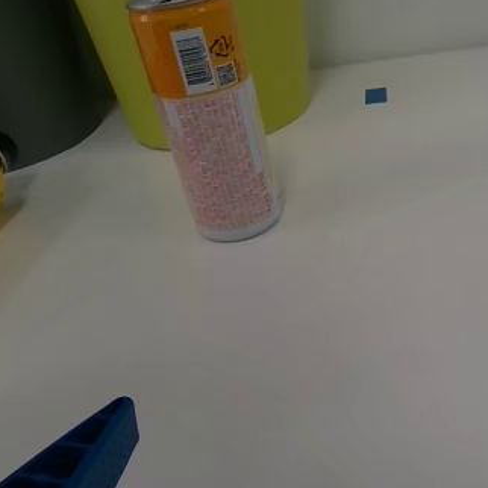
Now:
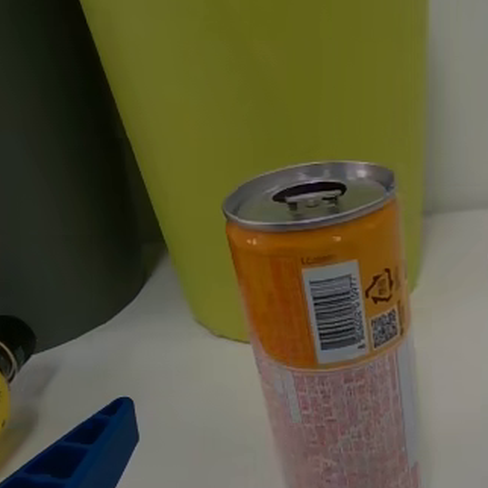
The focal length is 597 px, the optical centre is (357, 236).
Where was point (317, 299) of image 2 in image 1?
[181, 51]
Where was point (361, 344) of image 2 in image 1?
[211, 82]
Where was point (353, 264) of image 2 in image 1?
[200, 29]
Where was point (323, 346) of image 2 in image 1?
[189, 82]
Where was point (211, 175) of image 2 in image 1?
hidden
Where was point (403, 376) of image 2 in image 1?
[244, 110]
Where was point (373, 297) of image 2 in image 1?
[216, 53]
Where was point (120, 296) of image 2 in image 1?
[79, 130]
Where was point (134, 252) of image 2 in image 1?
[87, 97]
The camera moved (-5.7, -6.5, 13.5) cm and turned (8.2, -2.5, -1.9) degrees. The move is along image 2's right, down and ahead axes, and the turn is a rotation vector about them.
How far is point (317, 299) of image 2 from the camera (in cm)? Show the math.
Same point in image 1: (181, 51)
Lens distortion: small
With the camera's turn undone = (181, 51) rotated by (-8.2, 2.5, 1.9) degrees = (219, 138)
Parallax in y = 138 - 299 = -161 px
Pixels from centre = 138 - 236 = -98 px
Depth = (focal length * move down - pixels from centre * move ahead) / parallax = (597 * (-6.5) - (-98) * 13.5) / (-161) = (-3880.5 - (-1323)) / (-161) = -2557.5 / (-161) = 15.9 cm
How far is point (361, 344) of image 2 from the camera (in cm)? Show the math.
Same point in image 1: (211, 82)
Lens distortion: small
With the camera's turn undone = (211, 82) rotated by (-8.2, 2.5, 1.9) degrees = (245, 167)
Parallax in y = 167 - 344 = -177 px
Pixels from centre = 167 - 236 = -69 px
Depth = (focal length * move down - pixels from centre * move ahead) / parallax = (597 * (-6.5) - (-69) * 13.5) / (-177) = (-3880.5 - (-931.5)) / (-177) = -2949 / (-177) = 16.7 cm
